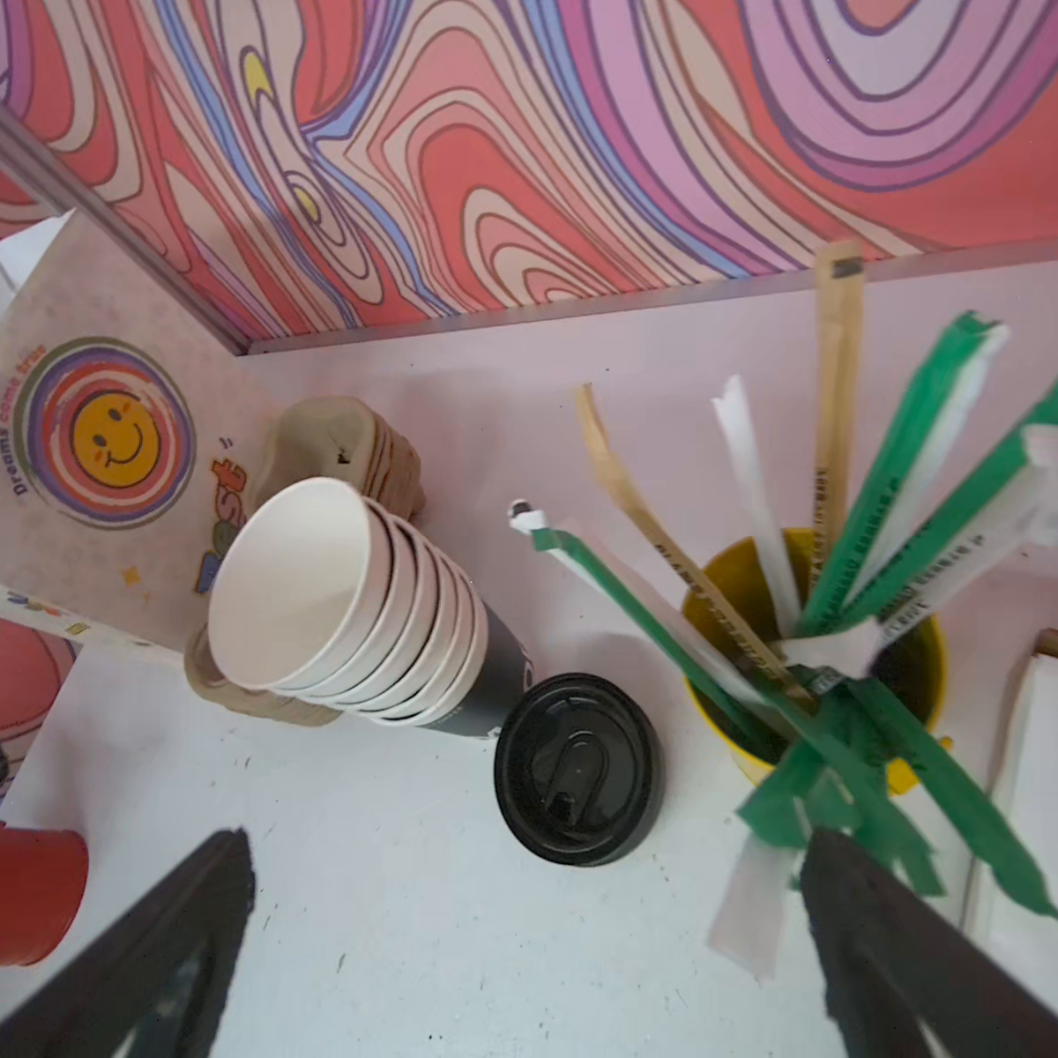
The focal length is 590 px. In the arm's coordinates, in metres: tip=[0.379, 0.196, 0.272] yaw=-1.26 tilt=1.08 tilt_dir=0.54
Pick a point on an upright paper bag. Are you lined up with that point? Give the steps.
Upright paper bag: pixel (74, 439)
Where the gripper would land if it went straight down: (732, 913)
Error right in the image ≈ -0.332 m
Error up in the image ≈ 0.234 m
Image right, in the arm's axes = (cos(yaw), sin(yaw)) = (cos(-1.26), sin(-1.26)) = (0.306, -0.952)
Image up, in the arm's axes = (-sin(yaw), cos(yaw)) = (0.952, 0.306)
Move = error right × image right + error up × image up = -0.332 × (0.306, -0.952) + 0.234 × (0.952, 0.306) = (0.121, 0.388) m
Target = tip + move = (0.379, 0.196) + (0.121, 0.388) = (0.500, 0.584) m
Length of the move = √(0.121² + 0.388²) = 0.406 m
Lined up (within 0.02 m)? 0.406 ≥ 0.02, so no
